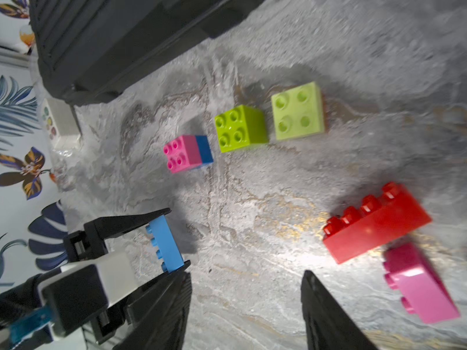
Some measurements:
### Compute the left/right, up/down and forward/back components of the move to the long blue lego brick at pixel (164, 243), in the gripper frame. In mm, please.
105 to the left, 97 down, 118 forward

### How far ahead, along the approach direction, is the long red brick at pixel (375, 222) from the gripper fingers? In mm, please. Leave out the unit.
37

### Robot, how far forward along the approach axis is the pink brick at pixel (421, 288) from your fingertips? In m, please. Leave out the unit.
0.015

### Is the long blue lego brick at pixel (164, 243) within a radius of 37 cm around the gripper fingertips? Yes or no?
yes

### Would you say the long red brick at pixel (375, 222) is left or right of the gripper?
right

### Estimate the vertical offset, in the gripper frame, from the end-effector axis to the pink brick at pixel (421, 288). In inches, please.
0.9 down

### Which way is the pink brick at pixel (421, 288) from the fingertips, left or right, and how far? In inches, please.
4.1 to the right

